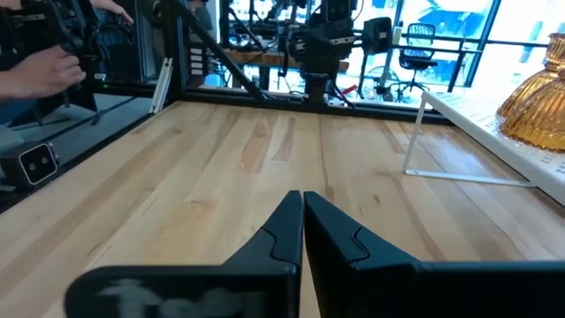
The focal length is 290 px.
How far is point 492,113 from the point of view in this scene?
338 millimetres

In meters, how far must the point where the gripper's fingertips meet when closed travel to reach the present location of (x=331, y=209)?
0.023

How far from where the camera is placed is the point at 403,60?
312.5 centimetres

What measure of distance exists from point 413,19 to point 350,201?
3321 mm

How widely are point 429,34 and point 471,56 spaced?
560 mm

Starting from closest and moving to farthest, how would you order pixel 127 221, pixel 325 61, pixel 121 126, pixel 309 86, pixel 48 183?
pixel 127 221 < pixel 48 183 < pixel 325 61 < pixel 121 126 < pixel 309 86

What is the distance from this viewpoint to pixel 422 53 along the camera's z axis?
3082mm

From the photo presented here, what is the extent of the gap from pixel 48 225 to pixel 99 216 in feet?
0.160

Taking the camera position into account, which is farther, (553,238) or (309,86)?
(309,86)

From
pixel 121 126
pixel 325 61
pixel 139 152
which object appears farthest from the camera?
pixel 121 126

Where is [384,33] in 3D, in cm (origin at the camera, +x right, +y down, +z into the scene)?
(18.7, -22.8, 51.6)

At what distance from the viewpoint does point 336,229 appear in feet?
0.244

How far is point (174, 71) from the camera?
0.714 metres

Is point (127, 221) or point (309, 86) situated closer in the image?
point (127, 221)

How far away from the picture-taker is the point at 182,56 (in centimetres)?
70.3

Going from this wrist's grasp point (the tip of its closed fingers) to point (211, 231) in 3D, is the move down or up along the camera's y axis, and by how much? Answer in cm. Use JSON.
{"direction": "down", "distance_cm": 6.4}

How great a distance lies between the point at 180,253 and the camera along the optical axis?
292 mm

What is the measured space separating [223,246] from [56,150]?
0.362m

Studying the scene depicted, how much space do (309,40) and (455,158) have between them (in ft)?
1.164

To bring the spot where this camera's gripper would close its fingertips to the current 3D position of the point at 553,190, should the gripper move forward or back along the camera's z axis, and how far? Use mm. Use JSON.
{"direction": "forward", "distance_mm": 86}

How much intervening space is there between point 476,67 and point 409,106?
3.178 m

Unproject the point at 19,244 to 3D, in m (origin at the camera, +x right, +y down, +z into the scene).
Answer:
(-0.266, 0.087, 0.289)

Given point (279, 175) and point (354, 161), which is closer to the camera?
point (279, 175)

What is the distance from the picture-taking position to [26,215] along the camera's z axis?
1.077 ft

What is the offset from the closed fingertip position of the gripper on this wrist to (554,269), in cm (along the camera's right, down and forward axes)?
(2.3, -0.5, -7.5)

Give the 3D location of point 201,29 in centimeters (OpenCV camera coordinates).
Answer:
(-18.1, -29.5, 65.1)

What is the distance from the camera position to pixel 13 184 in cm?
35.9
